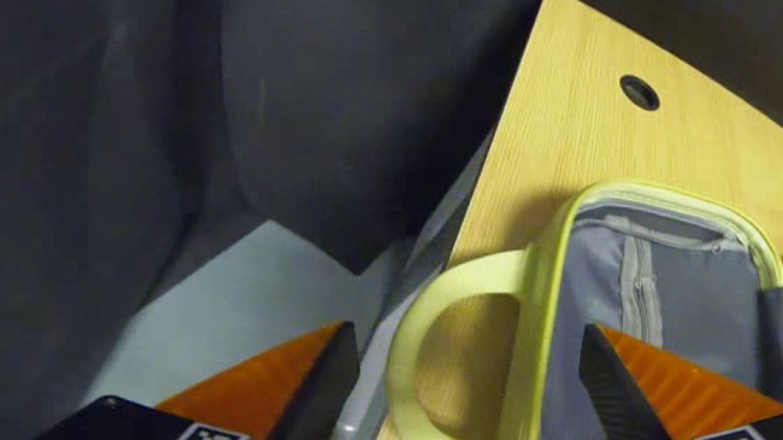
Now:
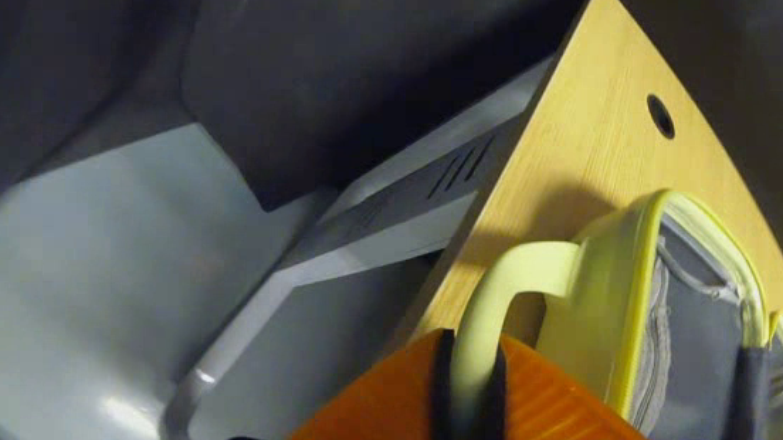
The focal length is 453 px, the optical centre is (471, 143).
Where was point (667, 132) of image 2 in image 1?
[650, 104]
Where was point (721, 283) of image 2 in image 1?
[718, 236]
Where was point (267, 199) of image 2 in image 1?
[354, 265]
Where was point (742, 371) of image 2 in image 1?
[765, 313]
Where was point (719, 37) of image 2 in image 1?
out of view
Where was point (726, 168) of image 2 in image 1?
[738, 111]
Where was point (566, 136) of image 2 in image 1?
[530, 150]
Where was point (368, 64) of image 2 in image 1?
[388, 127]
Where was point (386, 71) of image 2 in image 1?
[406, 127]
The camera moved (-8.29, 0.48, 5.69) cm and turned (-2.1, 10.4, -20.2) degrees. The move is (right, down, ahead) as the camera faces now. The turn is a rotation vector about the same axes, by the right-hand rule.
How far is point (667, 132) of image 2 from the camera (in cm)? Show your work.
Same point in image 1: (650, 104)
Lens distortion: too large to triangulate
Depth by eye ≈ 45.8 cm
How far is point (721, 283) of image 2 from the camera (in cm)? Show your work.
Same point in image 1: (718, 236)
Lens distortion: too large to triangulate
Depth by eye ≈ 28.6 cm
